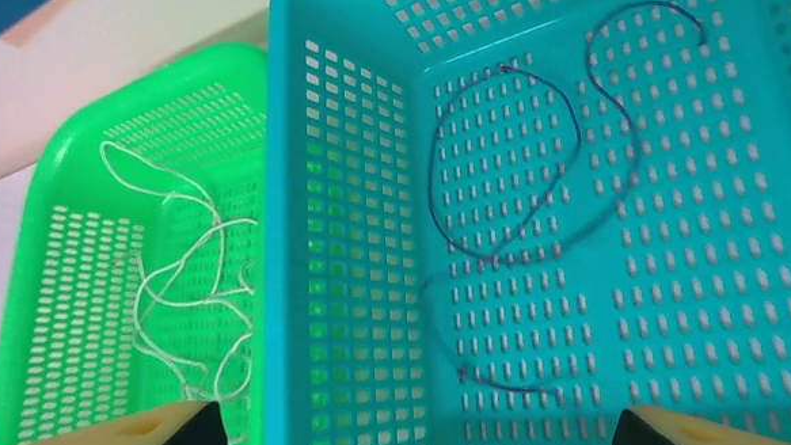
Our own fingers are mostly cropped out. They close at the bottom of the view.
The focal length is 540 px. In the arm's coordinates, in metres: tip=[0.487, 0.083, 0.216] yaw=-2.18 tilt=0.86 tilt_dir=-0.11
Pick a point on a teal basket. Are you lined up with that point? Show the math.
Teal basket: at (695, 301)
Where the gripper would land if it went straight down: (612, 398)
Error right in the image ≈ 0.042 m
Error up in the image ≈ 0.044 m
Image right, in the arm's axes = (cos(yaw), sin(yaw)) = (cos(-2.18), sin(-2.18)) = (-0.572, -0.820)
Image up, in the arm's axes = (-sin(yaw), cos(yaw)) = (0.820, -0.572)
Move = error right * image right + error up * image up = 0.042 * (-0.572, -0.820) + 0.044 * (0.820, -0.572) = (0.012, -0.060) m
Goal = tip + move = (0.487, 0.083) + (0.012, -0.060) = (0.499, 0.023) m
Length of the move = sqrt(0.012^2 + (-0.060)^2) = 0.061 m
Lined up (within 0.02 m)? 0.061 >= 0.02, so no
